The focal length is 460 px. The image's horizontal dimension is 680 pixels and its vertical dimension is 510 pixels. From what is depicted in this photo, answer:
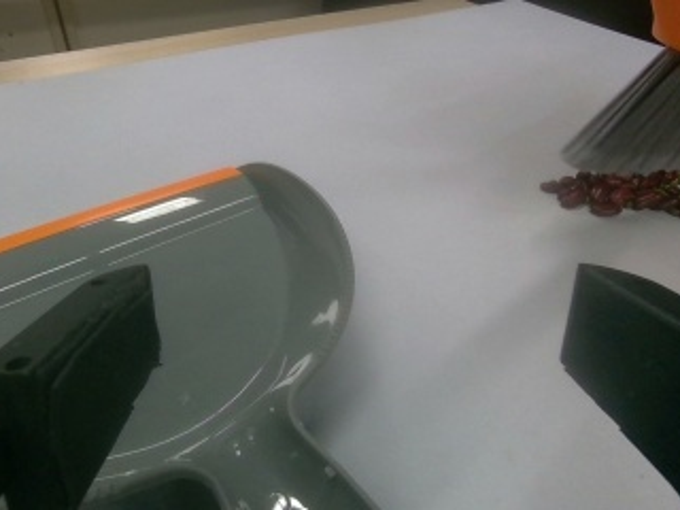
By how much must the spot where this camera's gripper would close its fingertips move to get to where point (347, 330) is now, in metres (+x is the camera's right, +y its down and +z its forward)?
(0.000, 0.023, 0.072)

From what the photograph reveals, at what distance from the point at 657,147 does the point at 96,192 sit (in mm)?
275

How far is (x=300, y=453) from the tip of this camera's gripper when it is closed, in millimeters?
45

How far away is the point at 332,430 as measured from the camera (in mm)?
154

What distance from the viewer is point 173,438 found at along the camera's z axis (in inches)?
5.51

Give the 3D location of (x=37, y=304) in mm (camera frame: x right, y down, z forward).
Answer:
(-117, 19, 171)

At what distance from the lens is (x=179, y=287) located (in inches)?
7.39

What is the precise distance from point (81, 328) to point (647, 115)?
243mm

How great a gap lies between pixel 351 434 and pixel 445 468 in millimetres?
32

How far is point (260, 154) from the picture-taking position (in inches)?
10.76

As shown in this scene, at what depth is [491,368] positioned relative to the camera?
18.1 cm

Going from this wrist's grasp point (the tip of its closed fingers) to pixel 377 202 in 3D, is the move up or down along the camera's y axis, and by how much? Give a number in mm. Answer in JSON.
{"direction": "up", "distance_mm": 36}

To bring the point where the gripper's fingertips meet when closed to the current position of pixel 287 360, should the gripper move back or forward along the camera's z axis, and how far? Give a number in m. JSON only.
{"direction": "forward", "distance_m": 0.057}

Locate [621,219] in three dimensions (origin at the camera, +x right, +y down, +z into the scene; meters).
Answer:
(0.157, -0.020, 0.267)

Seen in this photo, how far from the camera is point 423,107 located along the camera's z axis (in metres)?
0.34

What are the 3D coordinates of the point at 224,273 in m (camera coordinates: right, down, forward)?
(-0.050, 0.008, 0.198)

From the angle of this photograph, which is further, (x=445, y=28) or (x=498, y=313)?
(x=445, y=28)

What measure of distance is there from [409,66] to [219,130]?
0.19m

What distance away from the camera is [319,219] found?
0.725 ft

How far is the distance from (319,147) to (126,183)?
11.5 cm

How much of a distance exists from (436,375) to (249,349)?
0.233 ft

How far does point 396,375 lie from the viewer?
17.3cm

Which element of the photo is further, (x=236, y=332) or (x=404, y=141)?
(x=404, y=141)

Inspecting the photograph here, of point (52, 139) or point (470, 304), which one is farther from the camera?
point (52, 139)

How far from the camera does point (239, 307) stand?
0.19m

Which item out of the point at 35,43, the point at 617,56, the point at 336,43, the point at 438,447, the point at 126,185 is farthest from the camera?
the point at 35,43

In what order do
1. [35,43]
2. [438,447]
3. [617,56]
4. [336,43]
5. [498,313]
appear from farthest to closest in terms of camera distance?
[35,43], [617,56], [336,43], [498,313], [438,447]
